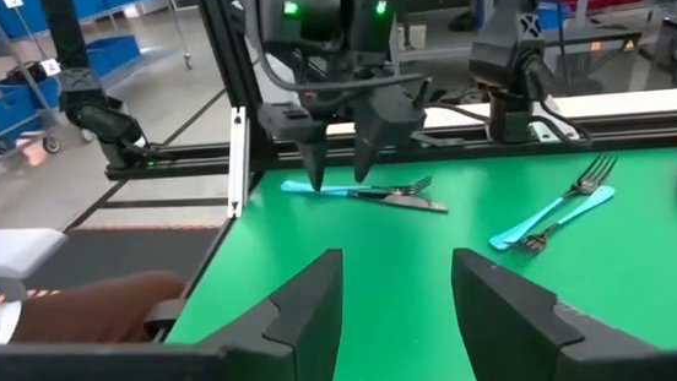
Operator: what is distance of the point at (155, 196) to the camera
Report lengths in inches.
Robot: 89.4 in
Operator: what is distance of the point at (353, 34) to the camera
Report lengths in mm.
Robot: 356 mm
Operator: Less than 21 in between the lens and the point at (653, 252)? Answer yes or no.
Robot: Yes
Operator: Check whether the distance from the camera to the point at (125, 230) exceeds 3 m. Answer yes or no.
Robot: No
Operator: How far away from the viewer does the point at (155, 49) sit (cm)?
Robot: 423.8 cm
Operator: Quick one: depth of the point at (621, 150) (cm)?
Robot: 50.4 cm
